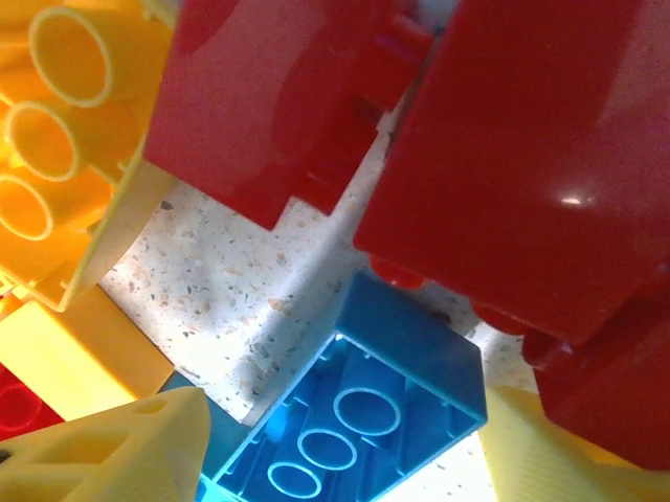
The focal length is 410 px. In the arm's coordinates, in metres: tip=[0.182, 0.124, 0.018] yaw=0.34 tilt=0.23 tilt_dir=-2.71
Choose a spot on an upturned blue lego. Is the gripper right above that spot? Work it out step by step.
Upturned blue lego: pixel (366, 418)
Going straight down, the gripper lands at: (342, 407)
Gap right in the picture ≈ 0.008 m
Gap up in the picture ≈ 0.010 m (measured parallel to the ground, though from here the point appears below the landing spot)
Picture right, in the arm's axes = (cos(yaw), sin(yaw)) = (cos(0.34), sin(0.34)) = (0.943, 0.333)
Picture up, in the arm's axes = (-sin(yaw), cos(yaw)) = (-0.333, 0.943)
Move = gap right * picture right + gap up * picture up = 0.008 * (0.943, 0.333) + 0.010 * (-0.333, 0.943) = (0.004, 0.012) m
New position = tip + move = (0.182, 0.124) + (0.004, 0.012) = (0.186, 0.136) m
Length of the move = sqrt(0.004^2 + 0.012^2) = 0.013 m
Lined up (within 0.02 m)? 0.013 < 0.02, so yes
